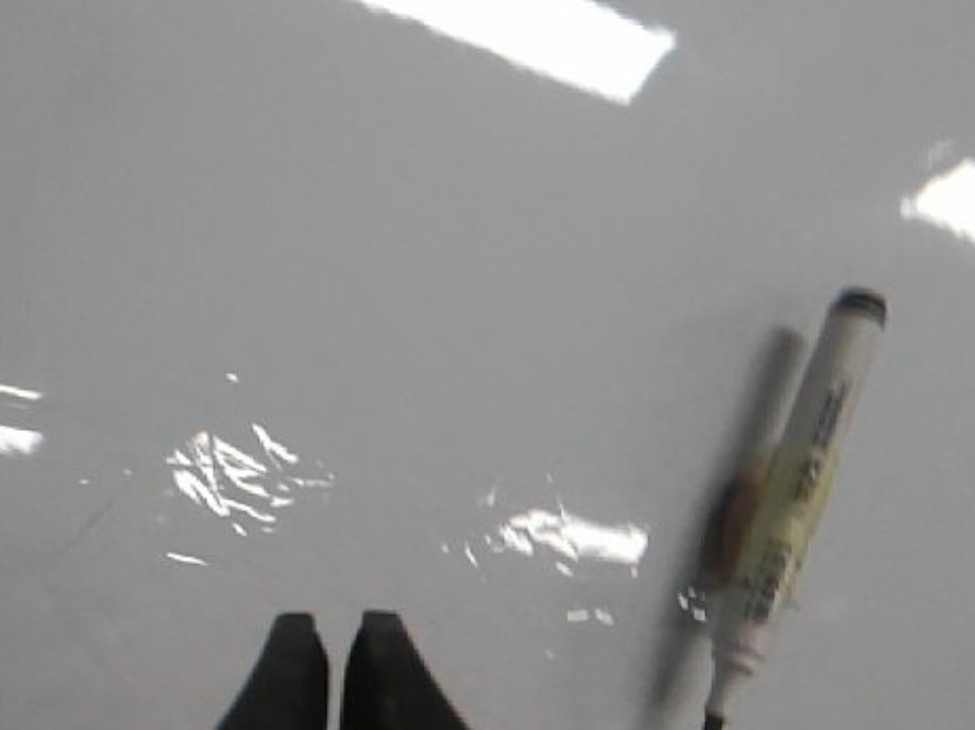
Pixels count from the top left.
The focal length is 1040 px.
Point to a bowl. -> I can't find the bowl in this picture.
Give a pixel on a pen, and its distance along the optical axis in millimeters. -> (781, 515), 276 mm
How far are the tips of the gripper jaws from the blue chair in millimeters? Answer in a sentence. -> I can't answer that: there isn't a blue chair in the photo.
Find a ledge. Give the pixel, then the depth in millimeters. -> I don't see the ledge anywhere in the frame.
